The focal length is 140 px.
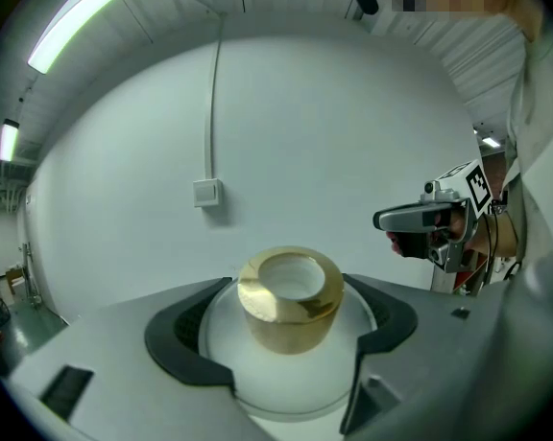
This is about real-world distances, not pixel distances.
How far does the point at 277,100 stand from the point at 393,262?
0.821 m

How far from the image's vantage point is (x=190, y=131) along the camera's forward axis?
0.465 meters

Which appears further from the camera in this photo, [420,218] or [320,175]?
[320,175]

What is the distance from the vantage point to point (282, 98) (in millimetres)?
454

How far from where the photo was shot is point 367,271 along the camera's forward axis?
1.661 feet

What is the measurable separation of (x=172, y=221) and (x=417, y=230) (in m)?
0.677

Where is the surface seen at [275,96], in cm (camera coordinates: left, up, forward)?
(1.3, 48.5, 45.4)

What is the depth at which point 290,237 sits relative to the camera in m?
0.498

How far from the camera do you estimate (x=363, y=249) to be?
1.645 feet

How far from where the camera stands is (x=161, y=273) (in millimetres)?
513

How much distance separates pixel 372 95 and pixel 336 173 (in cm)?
46.6

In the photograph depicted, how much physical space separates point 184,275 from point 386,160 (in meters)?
0.937

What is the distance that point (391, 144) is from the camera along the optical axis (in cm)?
46.6

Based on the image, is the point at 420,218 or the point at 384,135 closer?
the point at 420,218

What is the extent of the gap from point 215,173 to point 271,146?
0.719ft

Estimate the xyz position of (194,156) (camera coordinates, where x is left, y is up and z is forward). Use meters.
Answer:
(0.309, 0.233, 0.474)

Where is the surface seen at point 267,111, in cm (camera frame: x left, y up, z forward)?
(4.0, 40.8, 46.0)

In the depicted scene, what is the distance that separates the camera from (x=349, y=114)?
0.458 m

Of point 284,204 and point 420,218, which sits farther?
point 284,204

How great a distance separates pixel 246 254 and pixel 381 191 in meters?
0.571

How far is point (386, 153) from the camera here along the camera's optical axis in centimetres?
47.0
